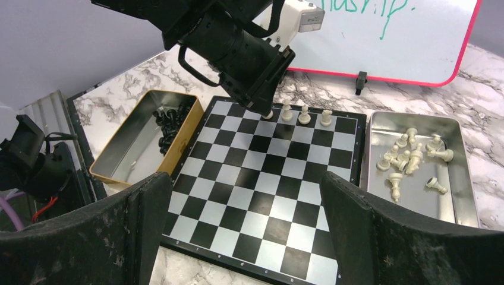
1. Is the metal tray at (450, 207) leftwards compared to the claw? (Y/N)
N.
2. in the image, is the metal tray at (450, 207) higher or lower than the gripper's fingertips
Lower.
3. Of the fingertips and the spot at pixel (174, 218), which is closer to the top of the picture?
The fingertips.
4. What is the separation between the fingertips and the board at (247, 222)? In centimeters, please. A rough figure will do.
Around 22 centimeters.
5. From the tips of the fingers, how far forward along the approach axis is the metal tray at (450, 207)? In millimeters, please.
Around 68 millimeters.
